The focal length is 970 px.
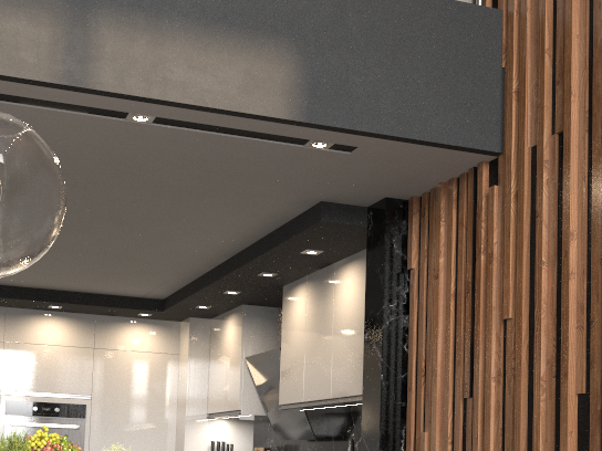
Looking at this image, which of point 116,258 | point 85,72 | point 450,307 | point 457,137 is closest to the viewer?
point 85,72

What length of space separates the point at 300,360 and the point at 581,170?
2.88m

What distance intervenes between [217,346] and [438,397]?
150 inches

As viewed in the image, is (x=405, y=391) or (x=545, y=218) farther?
(x=405, y=391)

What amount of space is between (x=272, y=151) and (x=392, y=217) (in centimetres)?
87

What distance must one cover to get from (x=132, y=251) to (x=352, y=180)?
2.06 m

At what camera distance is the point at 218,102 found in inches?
144

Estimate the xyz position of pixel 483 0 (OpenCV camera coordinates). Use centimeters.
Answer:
(75, -92, 429)

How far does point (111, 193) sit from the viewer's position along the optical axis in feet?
15.8

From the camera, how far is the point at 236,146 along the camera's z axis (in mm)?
4069

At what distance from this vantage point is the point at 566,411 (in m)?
3.39

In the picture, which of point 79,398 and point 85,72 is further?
point 79,398

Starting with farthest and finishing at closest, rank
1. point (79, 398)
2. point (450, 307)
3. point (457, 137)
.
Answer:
point (79, 398), point (450, 307), point (457, 137)

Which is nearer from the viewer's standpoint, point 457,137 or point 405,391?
point 457,137

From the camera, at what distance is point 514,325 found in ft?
12.5

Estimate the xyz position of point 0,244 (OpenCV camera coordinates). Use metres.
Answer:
(-0.41, 0.03, 1.30)

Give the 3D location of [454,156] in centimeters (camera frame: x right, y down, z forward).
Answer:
(63, -27, 413)

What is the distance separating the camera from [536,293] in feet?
12.1

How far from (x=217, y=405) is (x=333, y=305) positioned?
2.34m

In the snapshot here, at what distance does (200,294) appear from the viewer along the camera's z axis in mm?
6953

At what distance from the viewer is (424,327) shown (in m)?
4.49

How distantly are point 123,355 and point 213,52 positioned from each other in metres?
4.83

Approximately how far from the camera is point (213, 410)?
775 cm
